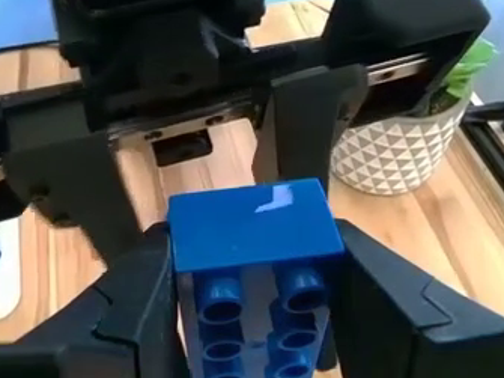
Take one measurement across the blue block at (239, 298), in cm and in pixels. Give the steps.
Physical size ≈ 2.8 cm
Opposite edges: (181, 307), (324, 287)
Apparent size = √((324 - 181)² + (307 - 287)²) = 144 px
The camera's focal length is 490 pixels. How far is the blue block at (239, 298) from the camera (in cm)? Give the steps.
Distance from the camera = focal length · physical size / apparent size = 490 · 2.8 / 144 = 9.5 cm
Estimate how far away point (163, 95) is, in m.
0.144
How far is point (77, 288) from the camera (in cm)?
50.2
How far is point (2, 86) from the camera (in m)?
0.690
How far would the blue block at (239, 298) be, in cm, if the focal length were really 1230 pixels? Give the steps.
Distance from the camera = focal length · physical size / apparent size = 1230 · 2.8 / 144 = 23.9 cm
